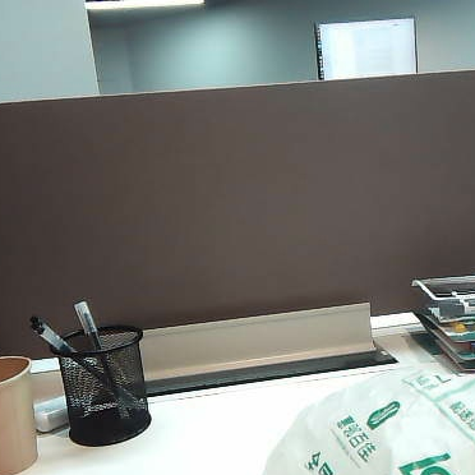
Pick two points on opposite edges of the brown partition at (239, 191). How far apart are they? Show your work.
Actual span ≈ 29.1 cm
Edges: (232, 89), (248, 315)
Span in pixels = √((248 − 232)² + (315 − 89)²) = 227 px
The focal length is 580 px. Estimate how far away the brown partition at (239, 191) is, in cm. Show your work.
Distance = focal length × actual span / span in pixels = 580 × 29.1 / 227 = 74.4 cm
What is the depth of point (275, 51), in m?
5.035
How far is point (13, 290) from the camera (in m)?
0.734
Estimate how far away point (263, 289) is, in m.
0.786
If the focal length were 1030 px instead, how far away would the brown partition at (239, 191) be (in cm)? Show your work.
Distance = focal length × actual span / span in pixels = 1030 × 29.1 / 227 = 132.0 cm
